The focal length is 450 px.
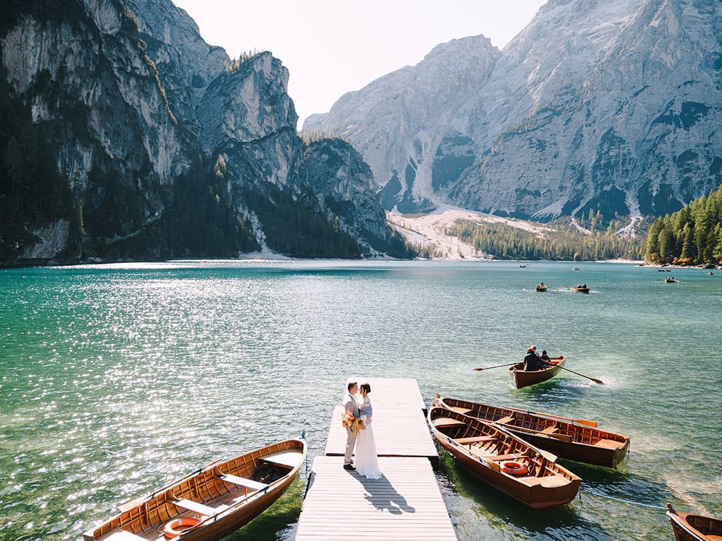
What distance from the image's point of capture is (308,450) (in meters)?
21.9

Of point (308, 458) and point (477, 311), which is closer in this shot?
point (308, 458)

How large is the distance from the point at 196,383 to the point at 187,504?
19696mm

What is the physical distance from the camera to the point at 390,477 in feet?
57.7

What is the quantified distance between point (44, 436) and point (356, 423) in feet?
56.6

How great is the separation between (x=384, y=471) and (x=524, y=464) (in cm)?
565

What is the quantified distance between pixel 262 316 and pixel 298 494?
49.8 m

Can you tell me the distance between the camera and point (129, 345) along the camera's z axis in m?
44.6

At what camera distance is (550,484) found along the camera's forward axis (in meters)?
16.9

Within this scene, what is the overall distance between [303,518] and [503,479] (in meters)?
8.00

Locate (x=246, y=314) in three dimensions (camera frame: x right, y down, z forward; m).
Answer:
(-17.37, 6.78, 67.36)

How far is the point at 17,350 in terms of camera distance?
40391mm

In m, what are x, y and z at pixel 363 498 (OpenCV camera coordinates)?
(0.08, 8.05, 15.80)

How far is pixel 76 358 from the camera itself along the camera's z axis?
38.6m

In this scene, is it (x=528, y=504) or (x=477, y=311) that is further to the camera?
(x=477, y=311)

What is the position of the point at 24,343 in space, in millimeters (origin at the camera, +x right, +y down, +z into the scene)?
(-33583, 7291, 43451)

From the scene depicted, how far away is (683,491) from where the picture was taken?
1919 centimetres

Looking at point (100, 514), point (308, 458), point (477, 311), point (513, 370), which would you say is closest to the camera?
point (100, 514)

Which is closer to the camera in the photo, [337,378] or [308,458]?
[308,458]

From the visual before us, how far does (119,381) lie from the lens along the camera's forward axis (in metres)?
32.8

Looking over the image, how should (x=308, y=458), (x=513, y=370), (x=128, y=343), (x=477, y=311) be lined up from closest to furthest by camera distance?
1. (x=308, y=458)
2. (x=513, y=370)
3. (x=128, y=343)
4. (x=477, y=311)

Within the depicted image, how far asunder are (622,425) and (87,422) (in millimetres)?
30663

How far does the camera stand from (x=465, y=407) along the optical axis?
25.2 metres
